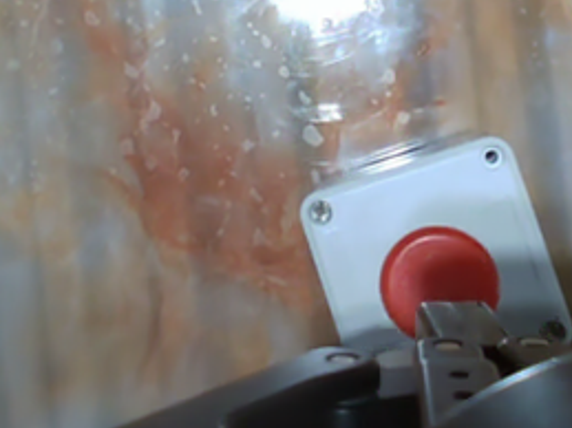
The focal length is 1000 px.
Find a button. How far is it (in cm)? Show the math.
Position in the image: (438, 268)
Edge pixels: (383, 295), (491, 256)
Apparent size = sqrt((491 - 383)^2 + (295 - 256)^2) = 115 px
Real size: about 3.4 cm
Depth = focal length * real size / apparent size = 1000 * 3.4 / 115 = 29.6 cm
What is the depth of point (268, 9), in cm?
39.4
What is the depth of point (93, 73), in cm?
39.9
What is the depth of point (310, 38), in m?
0.393
